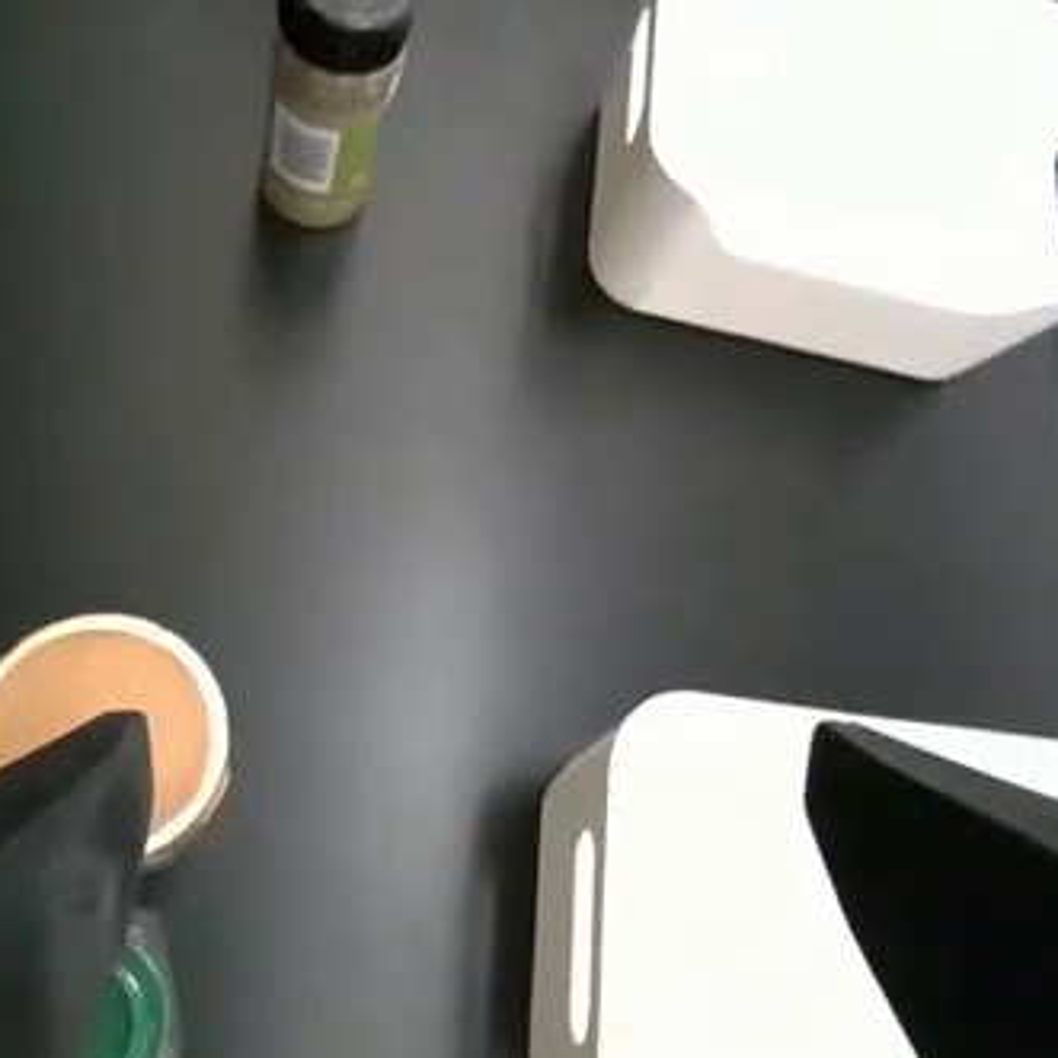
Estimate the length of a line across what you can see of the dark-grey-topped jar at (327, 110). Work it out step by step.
Real size: about 3.7 cm
Edge pixels: (272, 105), (377, 115)
Apparent size = sqrt((377 - 272)^2 + (115 - 105)^2) = 105 px
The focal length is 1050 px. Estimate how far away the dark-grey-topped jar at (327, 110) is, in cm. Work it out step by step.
Distance from the camera = focal length * real size / apparent size = 1050 * 3.7 / 105 = 37.0 cm
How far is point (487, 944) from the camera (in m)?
0.349
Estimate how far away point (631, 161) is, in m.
0.387
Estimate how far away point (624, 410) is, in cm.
42.5
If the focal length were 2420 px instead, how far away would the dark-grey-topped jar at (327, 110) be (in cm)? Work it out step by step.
Distance from the camera = focal length * real size / apparent size = 2420 * 3.7 / 105 = 85.3 cm
